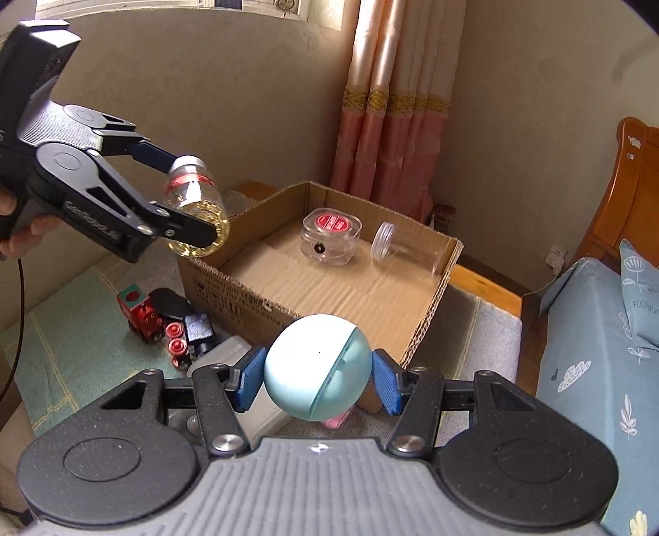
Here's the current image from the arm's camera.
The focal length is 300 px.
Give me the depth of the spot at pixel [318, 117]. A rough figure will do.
Roughly 70 centimeters

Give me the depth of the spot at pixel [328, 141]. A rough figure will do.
Roughly 79 centimeters

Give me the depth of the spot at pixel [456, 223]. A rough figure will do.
Roughly 132 centimeters

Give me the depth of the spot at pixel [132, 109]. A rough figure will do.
Roughly 32 centimeters

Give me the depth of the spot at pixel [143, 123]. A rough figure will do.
Roughly 35 centimeters

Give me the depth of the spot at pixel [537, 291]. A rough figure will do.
Roughly 121 centimeters

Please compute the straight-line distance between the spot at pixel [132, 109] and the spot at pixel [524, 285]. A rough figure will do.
Roughly 159 centimeters

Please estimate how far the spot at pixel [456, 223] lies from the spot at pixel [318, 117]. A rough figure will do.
Roughly 91 centimeters

